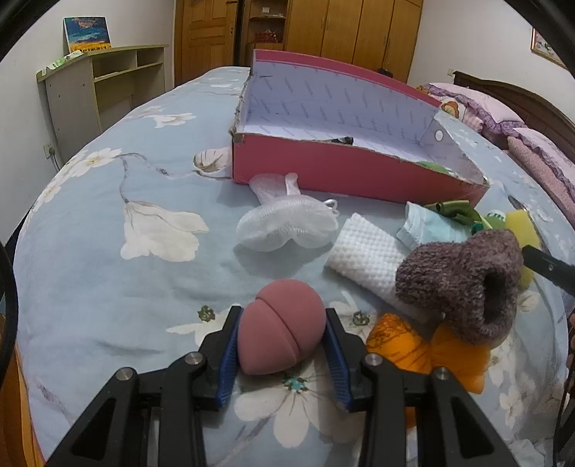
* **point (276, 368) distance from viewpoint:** 0.086 m
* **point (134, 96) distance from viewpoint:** 1.563 m
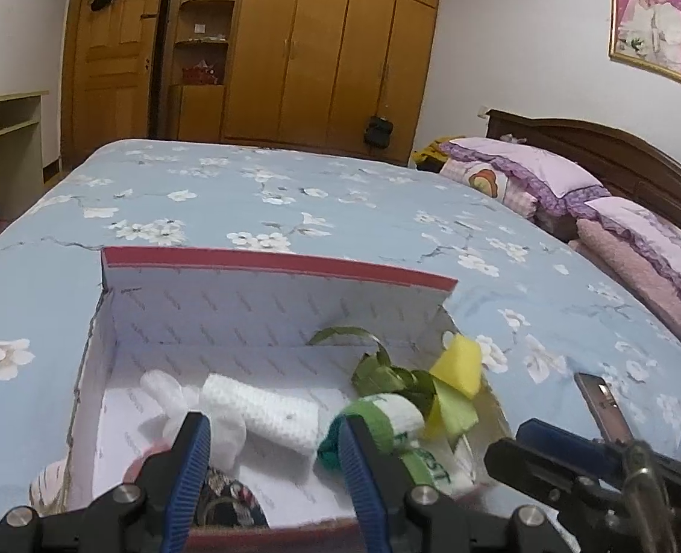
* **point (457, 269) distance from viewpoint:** 0.619 m
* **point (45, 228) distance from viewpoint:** 0.414 m
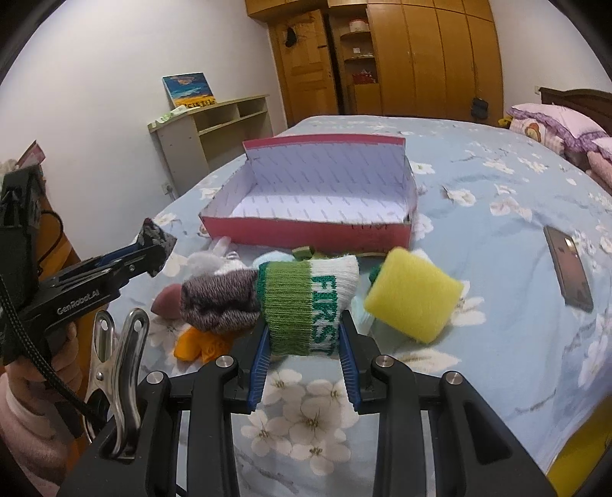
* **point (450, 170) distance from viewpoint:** 0.415 m
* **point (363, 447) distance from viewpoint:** 0.120 m
